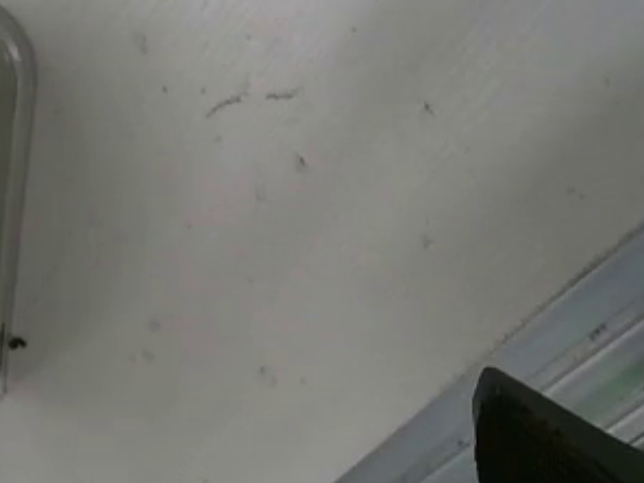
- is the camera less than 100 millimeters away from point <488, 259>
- no
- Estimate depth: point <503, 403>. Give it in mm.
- Approximately 137 millimeters.
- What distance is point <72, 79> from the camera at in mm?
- 329 millimeters, roughly.
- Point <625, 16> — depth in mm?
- About 289 millimeters.
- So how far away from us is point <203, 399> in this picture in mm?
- Its depth is about 371 millimeters.
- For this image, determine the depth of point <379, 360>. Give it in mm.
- Looks like 349 millimeters.
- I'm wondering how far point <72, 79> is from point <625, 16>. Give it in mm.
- Around 200 millimeters.
